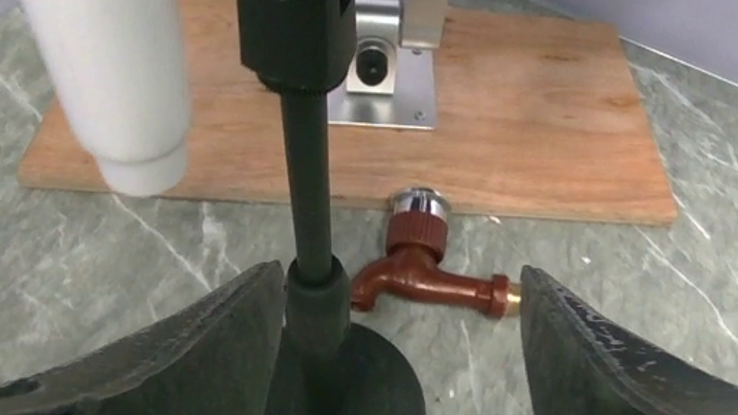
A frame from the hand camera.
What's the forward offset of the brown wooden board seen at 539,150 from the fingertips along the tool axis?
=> 24.0 cm
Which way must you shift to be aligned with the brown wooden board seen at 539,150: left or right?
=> Right
